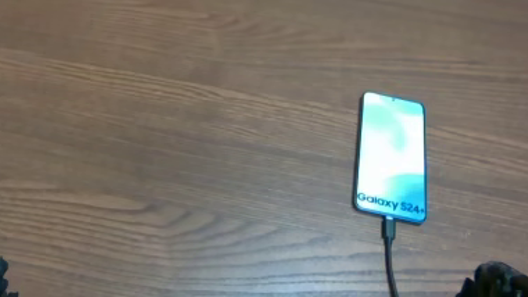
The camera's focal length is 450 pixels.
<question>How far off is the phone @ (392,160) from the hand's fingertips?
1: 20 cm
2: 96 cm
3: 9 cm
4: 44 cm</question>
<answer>4: 44 cm</answer>
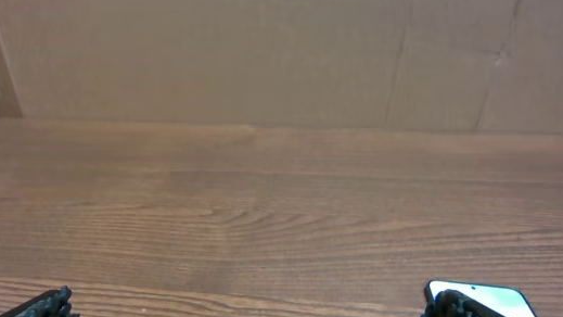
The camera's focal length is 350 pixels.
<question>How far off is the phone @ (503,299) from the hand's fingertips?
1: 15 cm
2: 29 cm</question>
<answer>2: 29 cm</answer>
